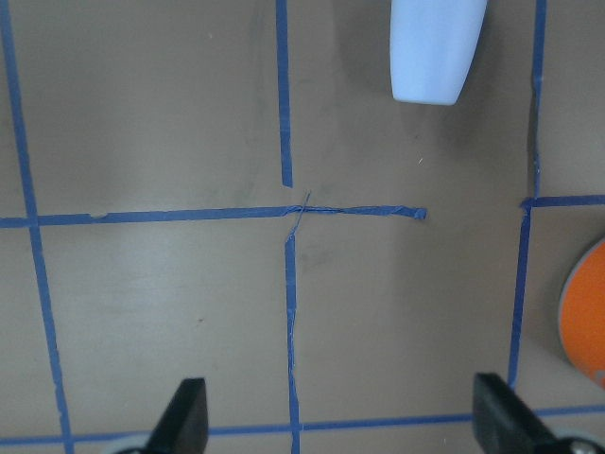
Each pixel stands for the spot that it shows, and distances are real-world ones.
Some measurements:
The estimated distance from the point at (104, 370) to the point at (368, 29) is 42.2 centimeters.
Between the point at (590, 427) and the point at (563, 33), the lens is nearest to the point at (563, 33).
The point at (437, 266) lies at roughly 44.2 centimeters from the camera.
